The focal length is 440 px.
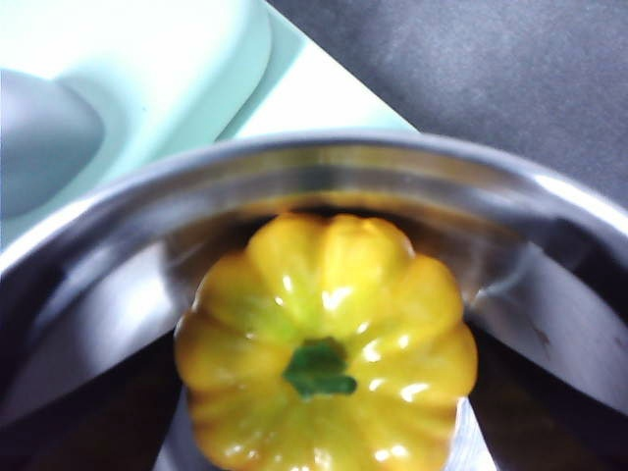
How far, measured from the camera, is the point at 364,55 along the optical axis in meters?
0.201

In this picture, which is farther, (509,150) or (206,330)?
(509,150)

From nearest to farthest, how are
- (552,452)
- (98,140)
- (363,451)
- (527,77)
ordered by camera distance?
(552,452)
(363,451)
(98,140)
(527,77)

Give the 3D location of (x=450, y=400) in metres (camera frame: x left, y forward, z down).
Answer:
(-0.032, 0.109, 0.041)

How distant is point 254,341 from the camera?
0.364 feet

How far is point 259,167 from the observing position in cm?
11.9

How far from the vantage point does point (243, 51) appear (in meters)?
0.136

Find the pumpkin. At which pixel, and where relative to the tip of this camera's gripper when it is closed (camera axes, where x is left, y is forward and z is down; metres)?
[326,343], offset (0.000, -0.013, -0.002)

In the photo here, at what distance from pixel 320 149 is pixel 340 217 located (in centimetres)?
1.9

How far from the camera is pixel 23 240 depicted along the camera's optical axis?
11.1 centimetres

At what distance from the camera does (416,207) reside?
12.8 cm

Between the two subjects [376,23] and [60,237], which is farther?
[376,23]

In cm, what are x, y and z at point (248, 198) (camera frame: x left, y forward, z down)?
(2.1, 12.6, -1.0)

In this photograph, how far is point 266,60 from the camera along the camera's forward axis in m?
0.150

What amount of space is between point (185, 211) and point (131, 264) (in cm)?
2.4

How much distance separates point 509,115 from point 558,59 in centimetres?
3.3

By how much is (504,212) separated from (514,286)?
23 millimetres

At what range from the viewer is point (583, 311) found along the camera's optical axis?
0.389 feet
